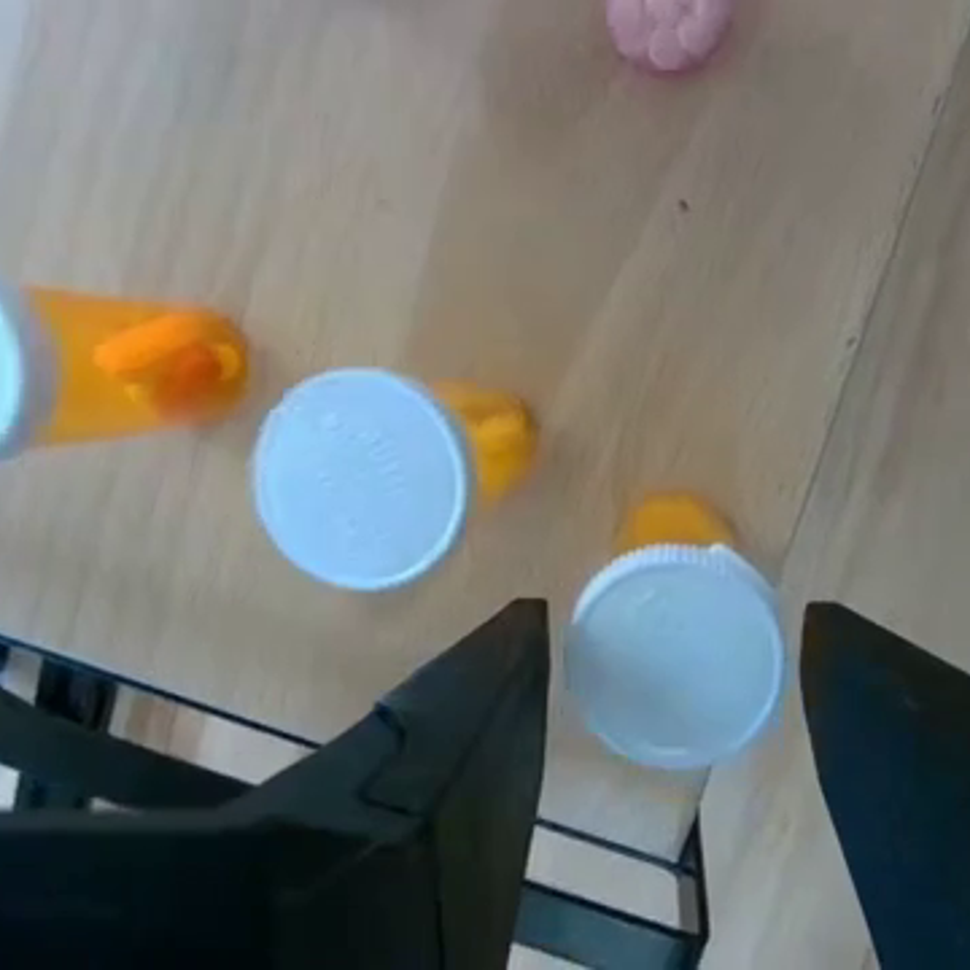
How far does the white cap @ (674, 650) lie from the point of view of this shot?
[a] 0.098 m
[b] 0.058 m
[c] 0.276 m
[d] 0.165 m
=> a
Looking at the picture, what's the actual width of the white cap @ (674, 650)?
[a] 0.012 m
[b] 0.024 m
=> b
